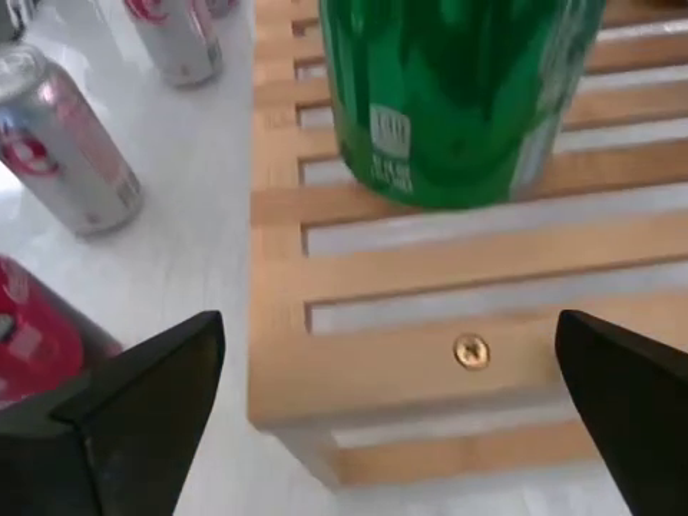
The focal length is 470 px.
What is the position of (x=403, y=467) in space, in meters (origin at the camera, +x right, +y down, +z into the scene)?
(0.032, 0.113, 0.248)

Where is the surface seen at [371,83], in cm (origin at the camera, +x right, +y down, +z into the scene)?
(0.7, -4.0, 10.7)

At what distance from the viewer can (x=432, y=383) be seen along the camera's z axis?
4.61 inches

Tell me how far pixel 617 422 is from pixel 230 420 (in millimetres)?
236

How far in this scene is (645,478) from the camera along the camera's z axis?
0.265 ft

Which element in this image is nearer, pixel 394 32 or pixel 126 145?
pixel 394 32

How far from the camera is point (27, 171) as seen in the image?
302mm

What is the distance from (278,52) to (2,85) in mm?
192

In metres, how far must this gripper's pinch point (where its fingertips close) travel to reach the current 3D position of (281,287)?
0.042

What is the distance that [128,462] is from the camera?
0.224ft

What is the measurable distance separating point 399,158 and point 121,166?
0.291 metres

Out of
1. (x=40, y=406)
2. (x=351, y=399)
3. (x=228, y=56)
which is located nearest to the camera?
(x=40, y=406)

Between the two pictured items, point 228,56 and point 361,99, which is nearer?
point 361,99

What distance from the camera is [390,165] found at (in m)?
0.125

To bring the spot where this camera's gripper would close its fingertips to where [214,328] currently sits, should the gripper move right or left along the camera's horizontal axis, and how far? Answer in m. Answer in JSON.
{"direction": "left", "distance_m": 0.040}

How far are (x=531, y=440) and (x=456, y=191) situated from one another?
0.608ft

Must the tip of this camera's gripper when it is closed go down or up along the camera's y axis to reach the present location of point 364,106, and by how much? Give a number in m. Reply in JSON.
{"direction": "up", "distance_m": 0.056}

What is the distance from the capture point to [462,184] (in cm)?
12.5

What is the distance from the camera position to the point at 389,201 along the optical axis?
0.489 feet

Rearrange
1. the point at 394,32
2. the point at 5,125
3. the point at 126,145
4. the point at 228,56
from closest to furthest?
the point at 394,32 → the point at 5,125 → the point at 126,145 → the point at 228,56

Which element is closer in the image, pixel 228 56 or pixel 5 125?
pixel 5 125

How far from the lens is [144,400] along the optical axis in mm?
72

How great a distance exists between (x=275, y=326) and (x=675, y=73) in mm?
179

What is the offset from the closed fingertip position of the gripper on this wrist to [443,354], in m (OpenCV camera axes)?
(0.013, 0.006, 0.012)

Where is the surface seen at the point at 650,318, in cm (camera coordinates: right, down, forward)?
(8.0, 1.6, 11.9)

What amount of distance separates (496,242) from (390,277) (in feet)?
0.109

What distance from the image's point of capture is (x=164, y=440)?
0.257 feet
